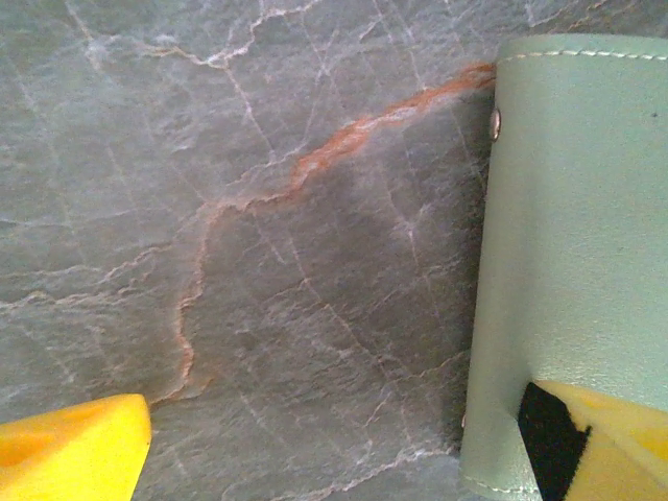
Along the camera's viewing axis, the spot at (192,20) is 87 mm out.
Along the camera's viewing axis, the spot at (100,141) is 90 mm out.
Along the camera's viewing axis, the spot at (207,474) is 106 mm out.
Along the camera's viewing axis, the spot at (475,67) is 94 mm out.
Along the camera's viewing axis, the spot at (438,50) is 93 mm out.
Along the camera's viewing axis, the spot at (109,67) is 87 mm out.
